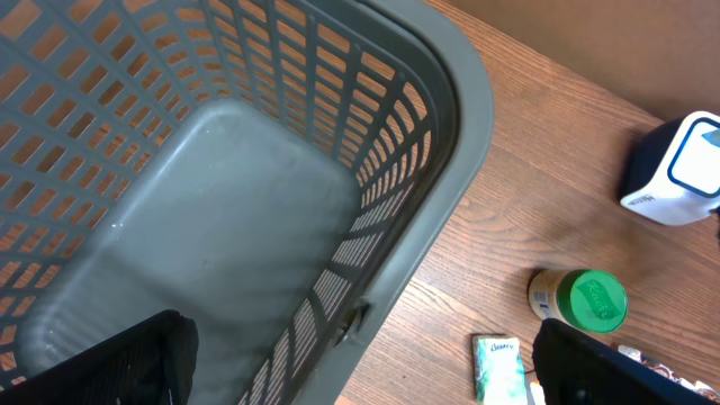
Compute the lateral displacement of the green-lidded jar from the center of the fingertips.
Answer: right: 230 millimeters
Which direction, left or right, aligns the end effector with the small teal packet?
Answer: right
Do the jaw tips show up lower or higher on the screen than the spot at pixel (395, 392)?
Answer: higher
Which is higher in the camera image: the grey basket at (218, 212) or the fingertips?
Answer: the grey basket at (218, 212)
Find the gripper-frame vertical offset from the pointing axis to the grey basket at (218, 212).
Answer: down: 122 millimeters
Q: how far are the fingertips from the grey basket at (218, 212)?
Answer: 363 millimeters
